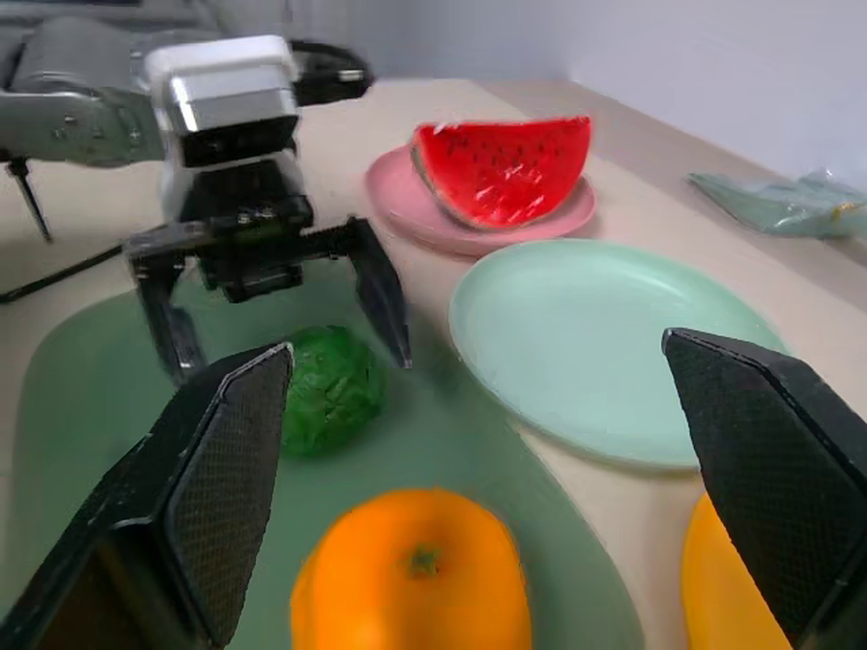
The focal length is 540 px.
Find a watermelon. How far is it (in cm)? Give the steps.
Position in the image: (497, 176)
Endpoints: (500, 123), (506, 228)
Span in pixels = sqrt((506 - 500)^2 + (228 - 123)^2) = 105 px
True span ≈ 8.0 cm
Depth = focal length * true span / span in pixels = 540 * 8.0 / 105 = 41.1 cm
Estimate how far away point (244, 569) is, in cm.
7.6
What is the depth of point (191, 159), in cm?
18.5
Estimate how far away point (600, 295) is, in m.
0.375
